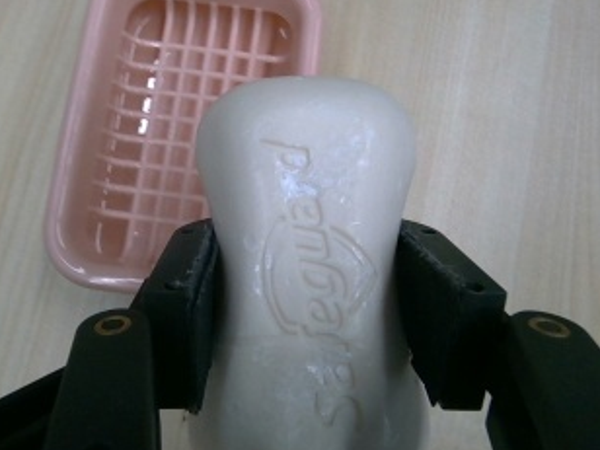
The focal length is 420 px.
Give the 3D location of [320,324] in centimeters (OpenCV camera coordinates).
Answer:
(0.3, 1.8, 7.5)

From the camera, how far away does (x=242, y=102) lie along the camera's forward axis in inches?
3.28

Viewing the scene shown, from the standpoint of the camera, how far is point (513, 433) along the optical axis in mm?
65

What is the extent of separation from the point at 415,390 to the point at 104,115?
13.6cm

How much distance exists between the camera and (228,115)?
0.083 metres

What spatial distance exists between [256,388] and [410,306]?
0.110 ft

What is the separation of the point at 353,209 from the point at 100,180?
0.361 ft

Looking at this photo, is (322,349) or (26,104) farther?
(26,104)

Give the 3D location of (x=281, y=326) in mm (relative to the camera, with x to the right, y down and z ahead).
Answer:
(-3, 18, 75)

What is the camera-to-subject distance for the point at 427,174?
0.181m

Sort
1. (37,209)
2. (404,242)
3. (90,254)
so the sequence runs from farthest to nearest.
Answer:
(37,209)
(90,254)
(404,242)

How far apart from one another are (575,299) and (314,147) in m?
0.154

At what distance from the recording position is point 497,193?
0.182m

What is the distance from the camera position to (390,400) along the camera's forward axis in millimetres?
75

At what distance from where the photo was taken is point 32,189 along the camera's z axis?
0.545 ft

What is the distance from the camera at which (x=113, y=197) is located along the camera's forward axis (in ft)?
0.507

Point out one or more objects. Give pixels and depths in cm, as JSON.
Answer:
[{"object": "dish", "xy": [145, 139], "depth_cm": 15.8}]

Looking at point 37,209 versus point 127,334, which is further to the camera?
point 37,209
